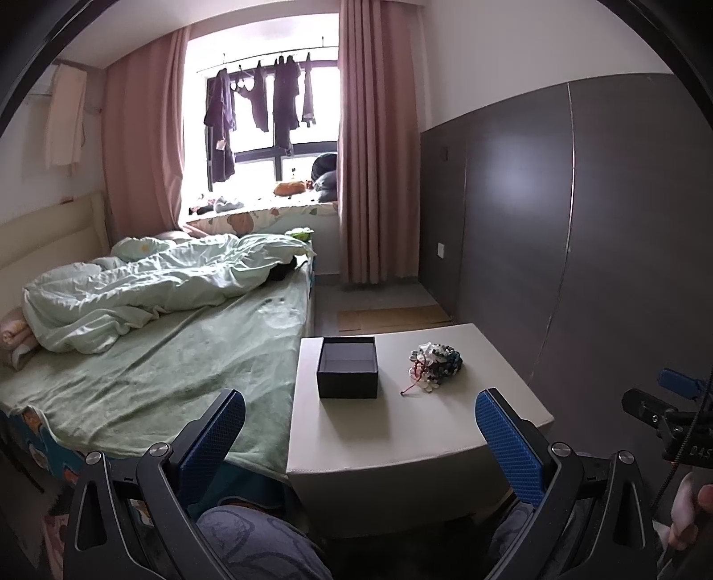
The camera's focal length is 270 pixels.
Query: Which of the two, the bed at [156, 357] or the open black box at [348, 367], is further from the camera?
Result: the bed
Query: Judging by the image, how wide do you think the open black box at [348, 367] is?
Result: around 10.1 cm
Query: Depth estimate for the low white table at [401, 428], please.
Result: around 39.2 cm
